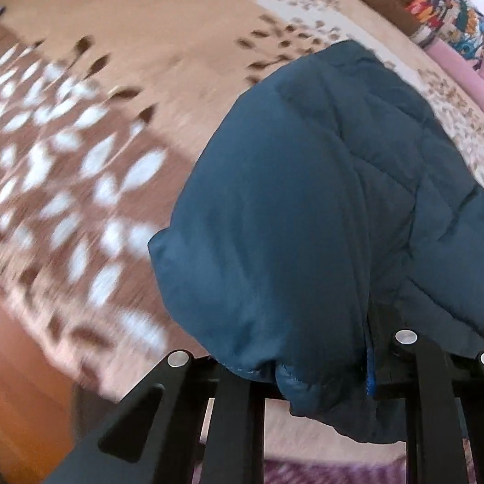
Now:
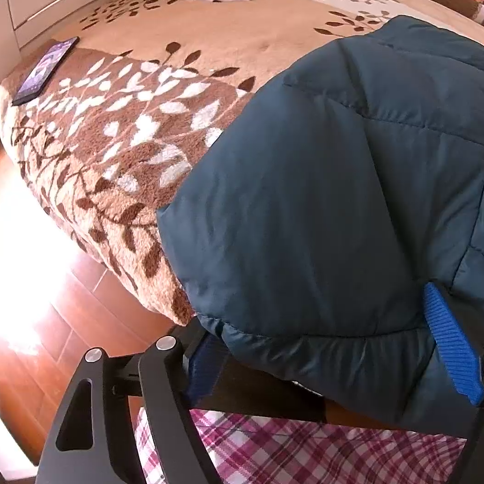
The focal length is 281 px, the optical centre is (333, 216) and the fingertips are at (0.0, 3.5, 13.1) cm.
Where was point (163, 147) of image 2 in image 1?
[54, 195]
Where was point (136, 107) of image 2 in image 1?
[31, 131]
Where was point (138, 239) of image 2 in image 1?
[40, 305]
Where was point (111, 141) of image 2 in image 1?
[6, 175]
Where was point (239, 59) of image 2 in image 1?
[144, 76]
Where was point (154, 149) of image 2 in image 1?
[46, 195]
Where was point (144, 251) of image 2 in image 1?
[47, 316]
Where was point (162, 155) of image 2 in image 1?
[53, 206]
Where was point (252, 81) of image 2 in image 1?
[150, 113]
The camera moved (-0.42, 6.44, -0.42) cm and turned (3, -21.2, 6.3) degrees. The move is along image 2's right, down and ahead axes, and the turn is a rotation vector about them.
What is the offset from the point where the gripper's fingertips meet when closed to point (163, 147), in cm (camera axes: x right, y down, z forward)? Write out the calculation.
Same point in image 1: (54, 195)
Lens distortion: too large to triangulate
Depth ≈ 18.2 cm
Right of the camera ≈ -13.0 cm
Down from the camera ≈ -5.3 cm
Offset = (right, down, depth) - fingertips = (-13.0, -5.3, 18.2) - (0.0, 3.5, 13.1) = (-13.0, -8.8, 5.1) cm
Is that point where the fingertips would close? no
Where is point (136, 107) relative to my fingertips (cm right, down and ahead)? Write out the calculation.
Same point in image 1: (31, 131)
Lens distortion: too large to triangulate
Depth ≈ 19.4 cm
Right of the camera ≈ -17.9 cm
Down from the camera ≈ -9.9 cm
Offset = (right, down, depth) - fingertips = (-17.9, -9.9, 19.4) - (0.0, 3.5, 13.1) = (-17.9, -13.4, 6.3) cm
Is that point where the fingertips would close? no
